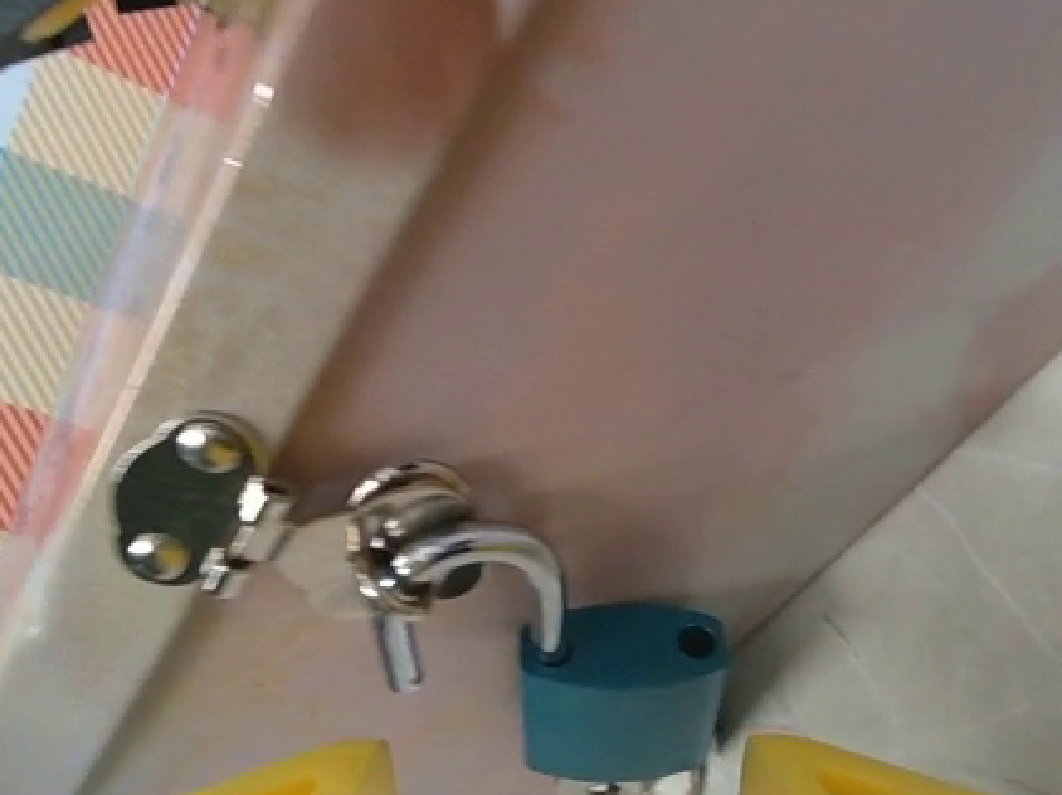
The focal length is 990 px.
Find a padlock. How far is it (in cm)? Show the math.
Position in the image: (620, 710)
Edge pixels: (522, 694), (721, 694)
Apparent size = 721 - 522 = 199 px
Physical size: about 2.2 cm
Distance = focal length * physical size / apparent size = 990 * 2.2 / 199 = 10.9 cm
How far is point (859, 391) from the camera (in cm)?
9.9
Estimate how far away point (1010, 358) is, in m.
0.104
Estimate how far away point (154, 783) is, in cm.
11.5
